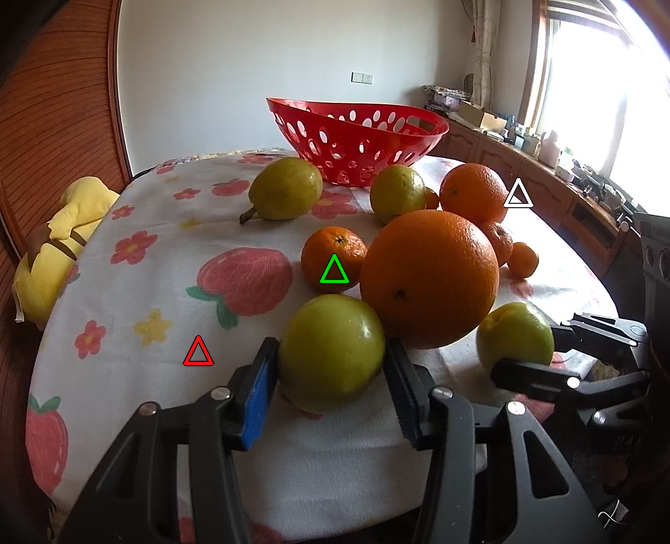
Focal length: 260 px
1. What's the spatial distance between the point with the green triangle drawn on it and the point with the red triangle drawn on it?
3.9 inches
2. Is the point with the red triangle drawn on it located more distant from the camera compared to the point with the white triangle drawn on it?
no
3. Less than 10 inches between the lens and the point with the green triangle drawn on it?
yes
